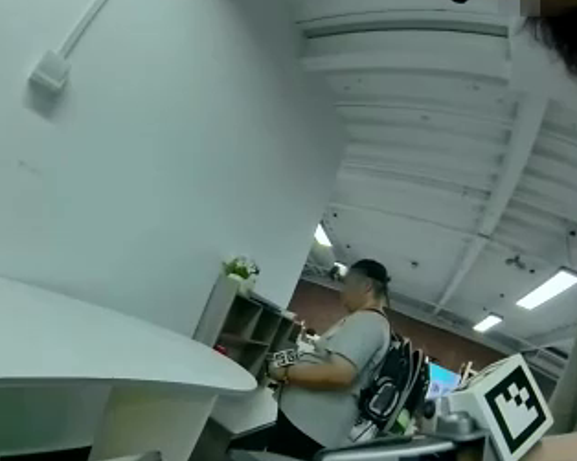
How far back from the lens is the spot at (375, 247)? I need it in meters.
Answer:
roughly 3.871 m
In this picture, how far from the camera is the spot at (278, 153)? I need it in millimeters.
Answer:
roughly 1547 mm
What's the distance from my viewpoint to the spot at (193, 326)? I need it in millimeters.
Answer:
roughly 1142 mm
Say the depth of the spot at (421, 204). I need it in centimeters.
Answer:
roughly 274.4 cm
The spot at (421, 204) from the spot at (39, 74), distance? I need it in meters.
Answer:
roughly 2.876 m
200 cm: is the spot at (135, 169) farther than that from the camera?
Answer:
no
